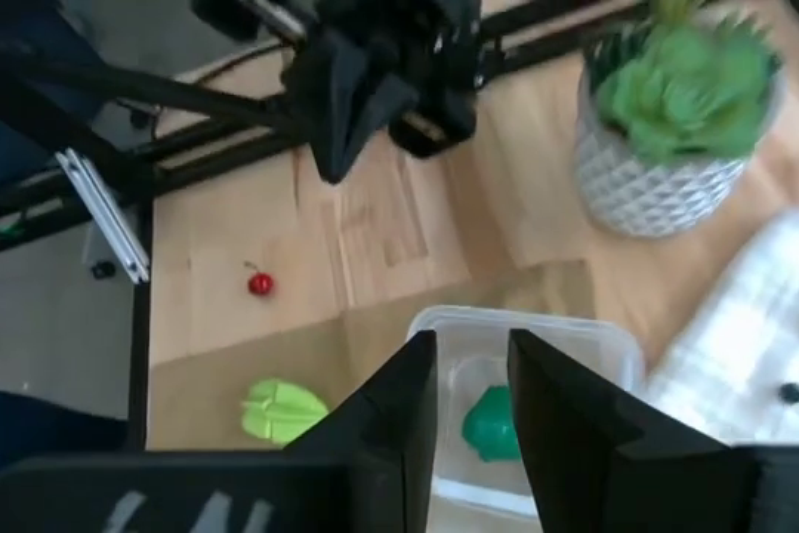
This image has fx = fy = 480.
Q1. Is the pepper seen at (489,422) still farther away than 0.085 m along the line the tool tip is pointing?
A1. yes

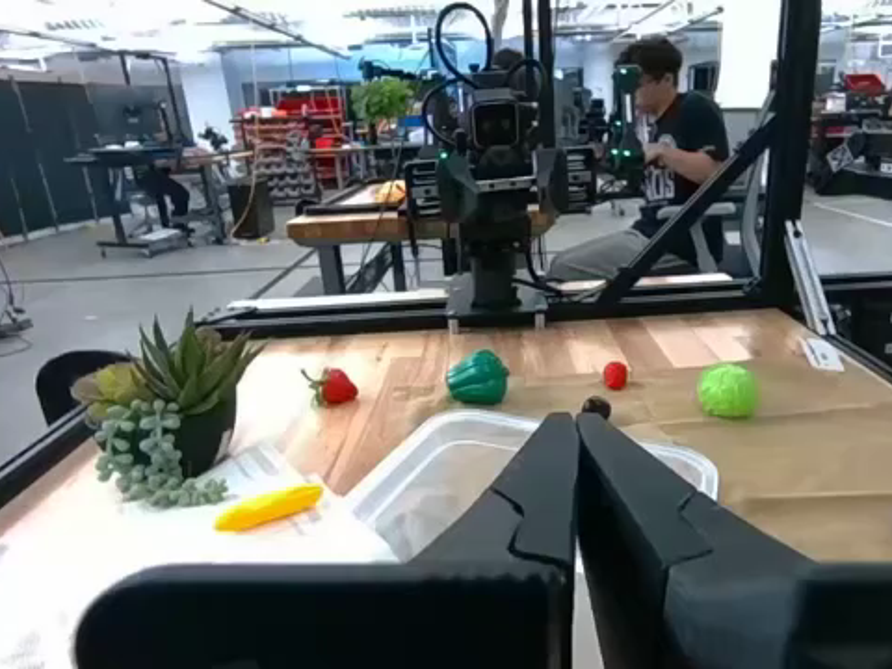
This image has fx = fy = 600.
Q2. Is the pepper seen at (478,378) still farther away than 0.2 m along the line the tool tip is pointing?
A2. yes

